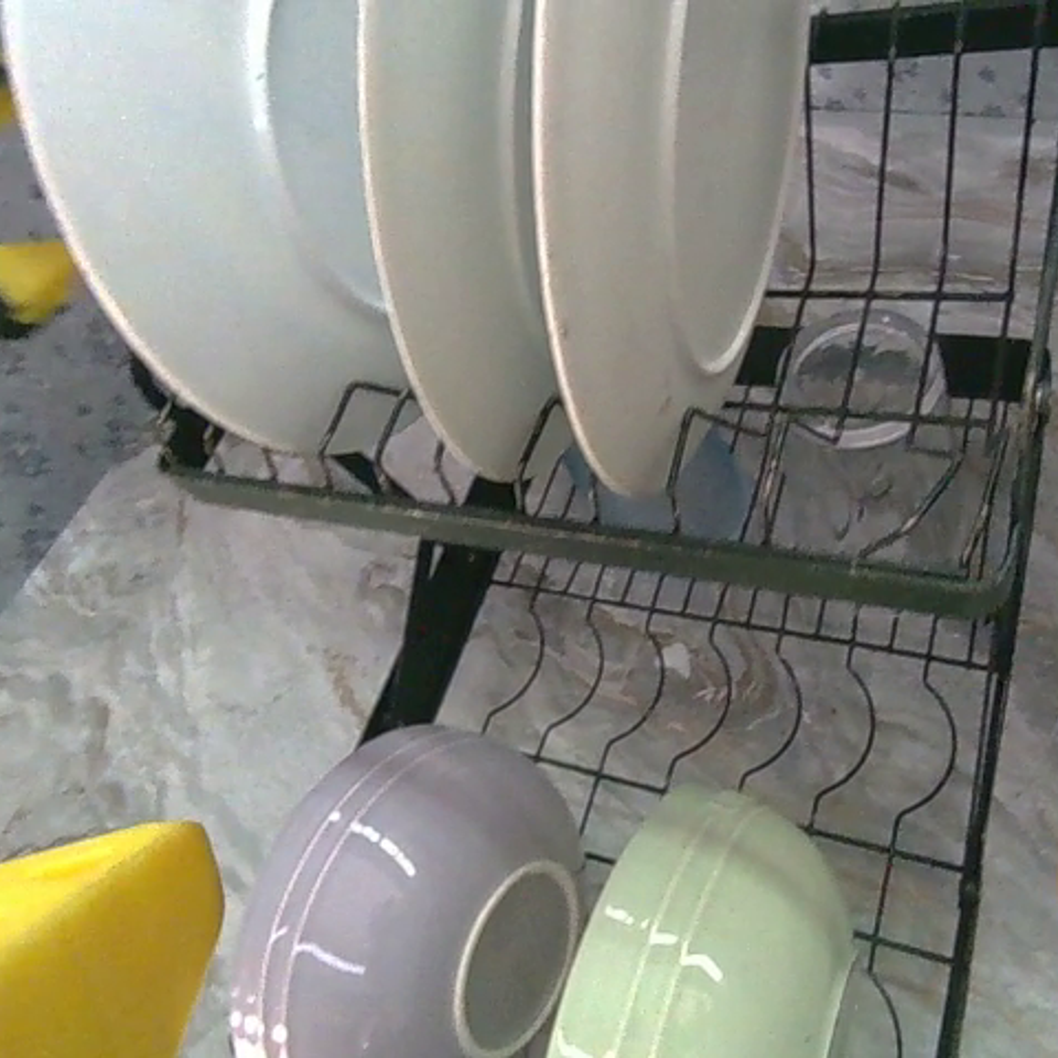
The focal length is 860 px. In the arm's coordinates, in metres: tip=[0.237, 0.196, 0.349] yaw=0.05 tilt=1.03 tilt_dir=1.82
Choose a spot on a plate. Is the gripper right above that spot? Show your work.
Plate: pixel (668, 100)
Going straight down, the gripper lands at: (888, 1008)
Offset right in the image: about 0.009 m, after correcting for the viewing angle (in raw pixels, the point is left of the landing spot)
Offset up in the image: about 0.130 m
Image right, in the arm's axes = (cos(yaw), sin(yaw)) = (cos(0.05), sin(0.05)) = (0.999, 0.050)
Image up, in the arm's axes = (-sin(yaw), cos(yaw)) = (-0.050, 0.999)
Move = offset right * image right + offset up * image up = 0.009 * (0.999, 0.050) + 0.130 * (-0.050, 0.999) = (0.002, 0.130) m
Goal = tip + move = (0.237, 0.196) + (0.002, 0.130) = (0.239, 0.326) m
Distance to move = sqrt(0.002^2 + 0.130^2) = 0.130 m
Lined up (within 0.02 m)? 0.130 >= 0.02, so no
